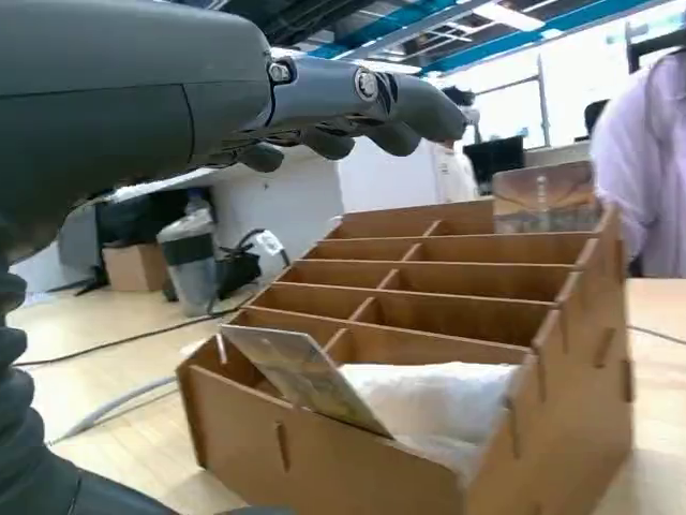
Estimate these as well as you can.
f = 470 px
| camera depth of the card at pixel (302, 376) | 18 cm |
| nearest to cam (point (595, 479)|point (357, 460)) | Point (357, 460) |
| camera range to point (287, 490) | 23 cm |
